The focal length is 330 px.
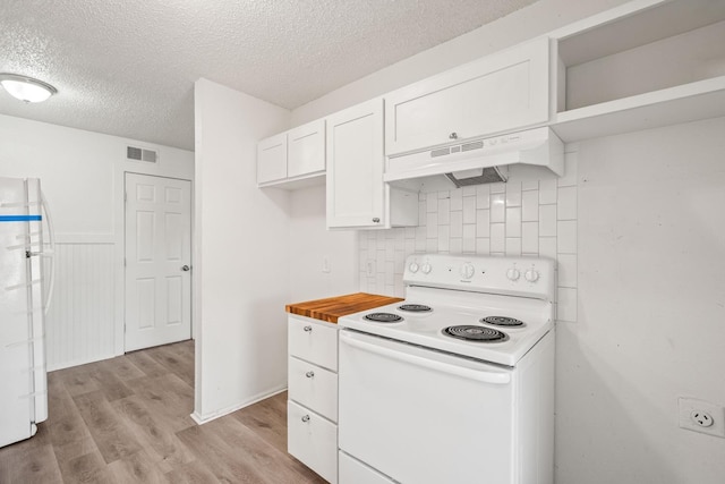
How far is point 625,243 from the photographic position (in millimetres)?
1444

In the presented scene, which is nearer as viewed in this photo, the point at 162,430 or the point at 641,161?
the point at 641,161

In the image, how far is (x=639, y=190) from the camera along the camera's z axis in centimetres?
142

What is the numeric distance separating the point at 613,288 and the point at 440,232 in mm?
881

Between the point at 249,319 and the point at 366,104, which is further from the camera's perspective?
the point at 249,319

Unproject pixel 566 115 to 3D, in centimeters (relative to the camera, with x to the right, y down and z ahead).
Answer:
(80, -50, 130)

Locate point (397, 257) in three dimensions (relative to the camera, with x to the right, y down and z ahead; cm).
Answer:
(23, 11, 225)

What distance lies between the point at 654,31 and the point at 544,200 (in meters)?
0.75

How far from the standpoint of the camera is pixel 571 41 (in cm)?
138

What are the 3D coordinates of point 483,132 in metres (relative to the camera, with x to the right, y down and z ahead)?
(0.54, -0.50, 1.49)

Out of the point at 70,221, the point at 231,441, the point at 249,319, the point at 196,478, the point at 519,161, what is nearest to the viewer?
the point at 519,161

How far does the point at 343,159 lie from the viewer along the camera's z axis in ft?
6.75

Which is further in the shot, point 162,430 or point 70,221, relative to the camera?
point 70,221

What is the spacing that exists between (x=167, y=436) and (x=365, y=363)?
1652 mm

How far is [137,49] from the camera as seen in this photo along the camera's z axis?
2059 millimetres

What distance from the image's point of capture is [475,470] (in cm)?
114

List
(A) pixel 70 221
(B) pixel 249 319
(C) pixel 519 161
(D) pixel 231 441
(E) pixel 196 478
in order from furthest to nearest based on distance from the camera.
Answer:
(A) pixel 70 221 → (B) pixel 249 319 → (D) pixel 231 441 → (E) pixel 196 478 → (C) pixel 519 161

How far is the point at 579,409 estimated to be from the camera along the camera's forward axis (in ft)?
5.03

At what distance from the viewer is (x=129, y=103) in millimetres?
2881

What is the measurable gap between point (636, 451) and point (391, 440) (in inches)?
41.0

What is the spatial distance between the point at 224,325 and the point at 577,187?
244cm

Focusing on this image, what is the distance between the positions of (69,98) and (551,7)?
3561mm

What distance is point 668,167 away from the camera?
1355 millimetres
